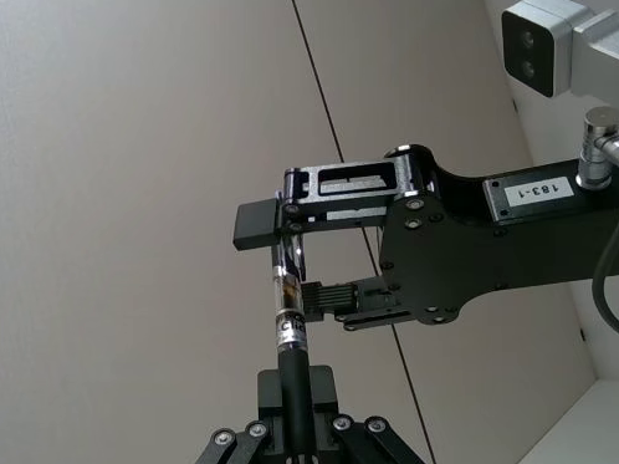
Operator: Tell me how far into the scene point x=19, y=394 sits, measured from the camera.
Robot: 0.307 meters.
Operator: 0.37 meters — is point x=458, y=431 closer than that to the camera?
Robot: No.
